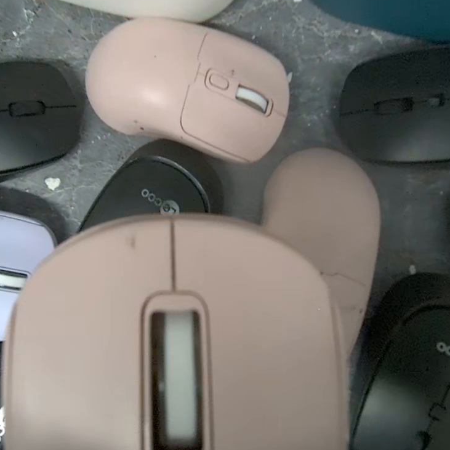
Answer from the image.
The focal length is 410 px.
### Work out how long the pink mouse located at (180,80) is.
a. 5.8 cm
b. 10.7 cm
b. 10.7 cm

### Along the viewing direction, how far away is the pink mouse located at (180,80)?
a. 20.0 cm
b. 57.5 cm
c. 33.9 cm
d. 97.5 cm
a. 20.0 cm

